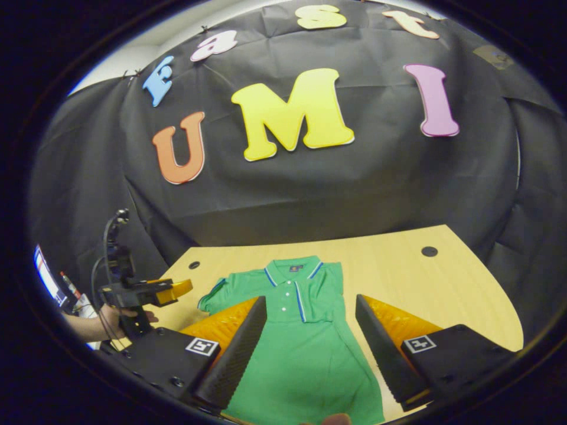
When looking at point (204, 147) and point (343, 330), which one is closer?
point (343, 330)

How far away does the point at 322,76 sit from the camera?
1.409 feet

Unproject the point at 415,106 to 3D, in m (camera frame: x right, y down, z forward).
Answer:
(0.378, -0.372, 0.375)

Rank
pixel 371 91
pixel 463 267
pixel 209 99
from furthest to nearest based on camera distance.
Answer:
1. pixel 209 99
2. pixel 371 91
3. pixel 463 267

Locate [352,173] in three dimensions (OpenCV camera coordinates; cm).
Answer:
(20.1, -13.4, 52.3)

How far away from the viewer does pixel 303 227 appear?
65.4 centimetres

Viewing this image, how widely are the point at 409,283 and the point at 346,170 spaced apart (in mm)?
399

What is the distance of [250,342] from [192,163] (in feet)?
2.357

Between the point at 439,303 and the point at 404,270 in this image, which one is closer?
the point at 439,303

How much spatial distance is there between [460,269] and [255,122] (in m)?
0.791

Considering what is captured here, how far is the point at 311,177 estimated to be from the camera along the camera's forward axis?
56.2 cm

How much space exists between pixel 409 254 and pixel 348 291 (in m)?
0.236

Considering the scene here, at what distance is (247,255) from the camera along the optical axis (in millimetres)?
675

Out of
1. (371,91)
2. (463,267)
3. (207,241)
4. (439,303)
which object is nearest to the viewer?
(439,303)

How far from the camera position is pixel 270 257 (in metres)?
0.631

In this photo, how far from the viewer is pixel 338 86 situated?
431 millimetres

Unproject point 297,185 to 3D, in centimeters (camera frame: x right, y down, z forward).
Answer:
(4.4, -9.7, 58.4)

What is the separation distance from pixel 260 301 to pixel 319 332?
0.917ft

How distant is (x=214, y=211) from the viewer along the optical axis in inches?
27.62

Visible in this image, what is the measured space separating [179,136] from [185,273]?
61.2 centimetres

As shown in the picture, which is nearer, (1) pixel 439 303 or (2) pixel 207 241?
(1) pixel 439 303

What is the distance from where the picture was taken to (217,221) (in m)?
0.724

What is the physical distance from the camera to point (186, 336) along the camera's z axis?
70 millimetres
